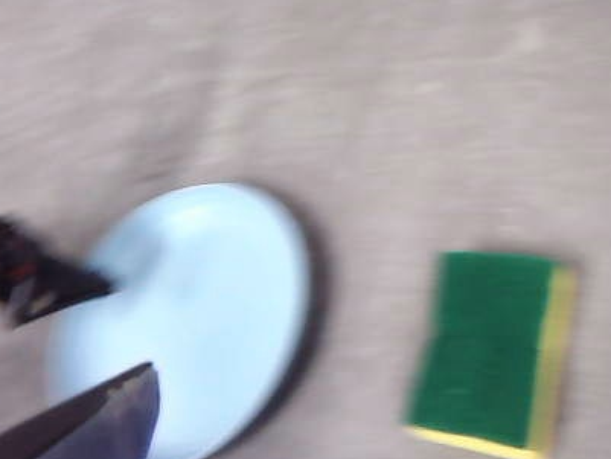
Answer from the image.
In the real world, how wide is the cloth? -> around 7.4 cm
Which of these two is further from the camera: the plate, the cloth? -> the plate
Tell me how far it is between the cloth at (491, 349) and the plate at (192, 320). -> around 22.5 cm
What would the cloth measure tip to tip? -> around 10.6 cm
